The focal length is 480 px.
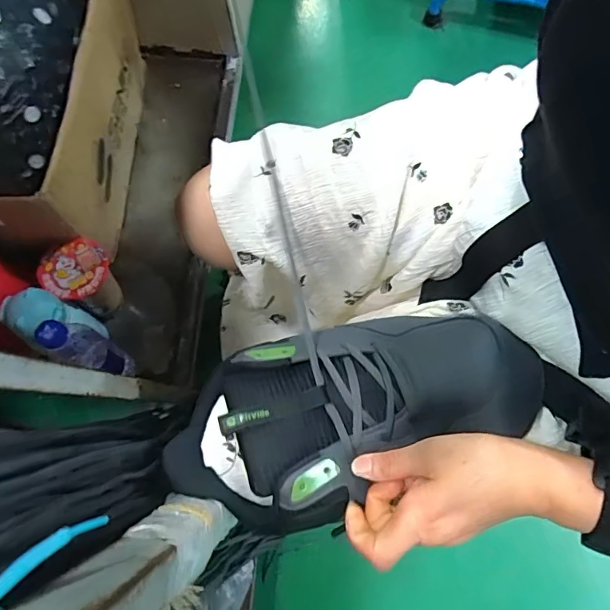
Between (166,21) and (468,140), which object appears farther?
(166,21)

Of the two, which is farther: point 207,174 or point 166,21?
point 166,21

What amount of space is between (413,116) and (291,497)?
33.7cm

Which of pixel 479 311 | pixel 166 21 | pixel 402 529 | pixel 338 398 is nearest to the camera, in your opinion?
pixel 402 529

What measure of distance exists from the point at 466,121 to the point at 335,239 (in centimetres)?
15.3

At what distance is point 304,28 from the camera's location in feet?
3.349

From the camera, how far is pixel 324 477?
1.107ft

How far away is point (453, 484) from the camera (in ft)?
0.983

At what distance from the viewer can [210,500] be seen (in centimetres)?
36.9

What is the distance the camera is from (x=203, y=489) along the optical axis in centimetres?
36.7

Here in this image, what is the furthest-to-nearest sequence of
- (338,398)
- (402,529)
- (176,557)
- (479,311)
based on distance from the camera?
(479,311), (338,398), (402,529), (176,557)

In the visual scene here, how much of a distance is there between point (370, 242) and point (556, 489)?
0.806 feet

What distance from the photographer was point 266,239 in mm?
428

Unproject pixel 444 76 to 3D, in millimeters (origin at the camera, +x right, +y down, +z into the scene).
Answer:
(305, -500, 1055)

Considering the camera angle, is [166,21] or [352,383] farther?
[166,21]

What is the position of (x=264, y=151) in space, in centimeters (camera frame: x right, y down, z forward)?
(-3.6, -13.8, 43.3)

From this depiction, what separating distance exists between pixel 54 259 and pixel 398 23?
84.8 cm

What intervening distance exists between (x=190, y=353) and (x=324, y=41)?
0.734 meters

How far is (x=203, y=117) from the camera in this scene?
90.1 centimetres

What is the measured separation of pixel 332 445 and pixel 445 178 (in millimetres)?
244

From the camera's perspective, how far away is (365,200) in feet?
1.379

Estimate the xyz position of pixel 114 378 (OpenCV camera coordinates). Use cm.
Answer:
(-18.3, 7.1, 46.3)

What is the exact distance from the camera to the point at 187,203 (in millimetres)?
457
